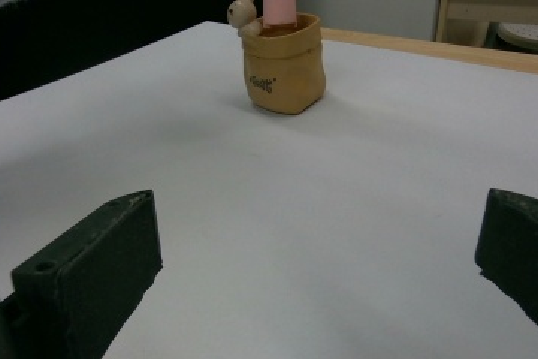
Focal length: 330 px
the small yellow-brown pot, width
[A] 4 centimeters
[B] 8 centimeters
B
